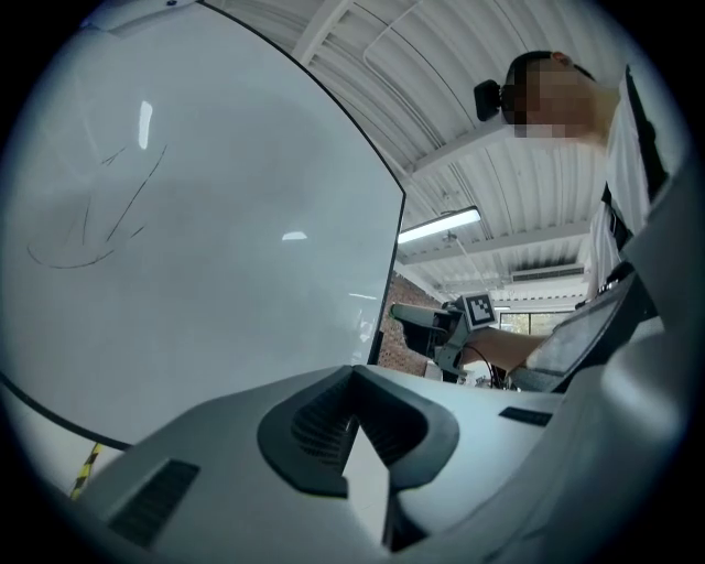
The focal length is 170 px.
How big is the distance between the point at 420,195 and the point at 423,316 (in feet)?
6.420

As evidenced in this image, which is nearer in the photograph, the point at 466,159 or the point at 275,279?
the point at 275,279

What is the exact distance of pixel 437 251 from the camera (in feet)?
9.447

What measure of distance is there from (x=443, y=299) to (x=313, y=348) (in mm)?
4547

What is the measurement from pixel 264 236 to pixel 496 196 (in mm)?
2397

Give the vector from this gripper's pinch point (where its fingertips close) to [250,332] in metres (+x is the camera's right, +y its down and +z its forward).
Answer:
(-0.167, 0.028, 0.121)

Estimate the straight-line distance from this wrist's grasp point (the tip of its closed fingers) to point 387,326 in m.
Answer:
3.017

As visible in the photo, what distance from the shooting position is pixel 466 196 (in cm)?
166.4

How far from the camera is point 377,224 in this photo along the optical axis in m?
0.485

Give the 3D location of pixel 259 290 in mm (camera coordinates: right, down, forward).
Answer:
(-147, 15, 243)

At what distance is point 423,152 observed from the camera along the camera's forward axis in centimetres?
138.4

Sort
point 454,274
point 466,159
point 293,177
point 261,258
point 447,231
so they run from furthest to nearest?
point 454,274, point 447,231, point 466,159, point 293,177, point 261,258

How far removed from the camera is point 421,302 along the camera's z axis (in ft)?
11.792

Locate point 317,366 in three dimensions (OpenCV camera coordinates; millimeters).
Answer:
(-73, 182, 325)

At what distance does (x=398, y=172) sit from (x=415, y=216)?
0.782 metres

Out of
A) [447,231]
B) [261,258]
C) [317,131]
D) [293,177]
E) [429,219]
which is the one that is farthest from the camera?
[429,219]

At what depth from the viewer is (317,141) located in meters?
0.315

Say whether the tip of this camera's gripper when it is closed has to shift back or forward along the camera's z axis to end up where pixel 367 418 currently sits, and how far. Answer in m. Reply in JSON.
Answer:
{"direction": "back", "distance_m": 0.024}

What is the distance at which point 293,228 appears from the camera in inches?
11.29

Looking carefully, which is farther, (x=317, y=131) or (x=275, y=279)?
(x=317, y=131)

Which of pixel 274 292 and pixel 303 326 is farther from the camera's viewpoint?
pixel 303 326

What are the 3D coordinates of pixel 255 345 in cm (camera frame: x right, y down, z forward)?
(-15.6, 10.4, 23.4)

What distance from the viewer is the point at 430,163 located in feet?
4.421

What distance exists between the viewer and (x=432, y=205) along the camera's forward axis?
6.061ft

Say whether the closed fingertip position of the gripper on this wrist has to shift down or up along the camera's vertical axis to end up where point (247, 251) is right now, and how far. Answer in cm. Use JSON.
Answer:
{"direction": "up", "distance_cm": 9.8}

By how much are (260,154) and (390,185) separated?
1.526ft

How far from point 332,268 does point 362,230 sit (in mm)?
151
